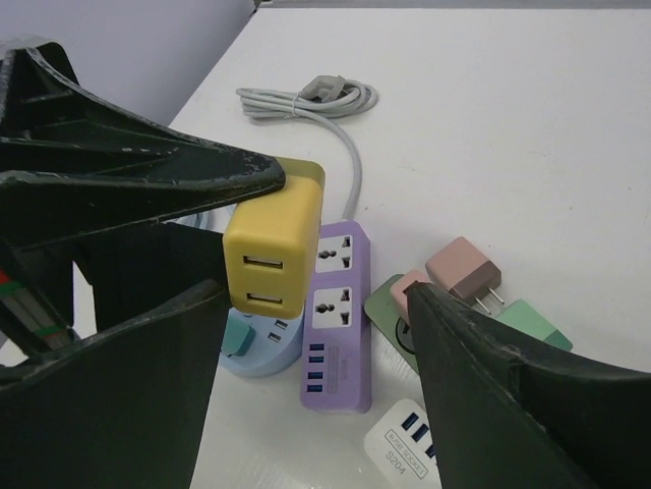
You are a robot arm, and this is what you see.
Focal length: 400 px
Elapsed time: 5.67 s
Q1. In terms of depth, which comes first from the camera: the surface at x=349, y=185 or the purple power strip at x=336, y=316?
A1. purple power strip at x=336, y=316

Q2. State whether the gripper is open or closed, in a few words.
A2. Partly open

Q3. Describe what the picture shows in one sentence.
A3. Dark gripper fingers surround a yellow two-port charger above a white table with a purple power strip, a gray cable, and several other colorful chargers and power strips.

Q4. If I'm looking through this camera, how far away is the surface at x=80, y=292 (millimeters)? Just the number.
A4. 494

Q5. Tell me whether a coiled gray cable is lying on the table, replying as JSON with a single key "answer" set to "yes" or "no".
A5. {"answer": "yes"}

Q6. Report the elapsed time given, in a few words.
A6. 5.67 s

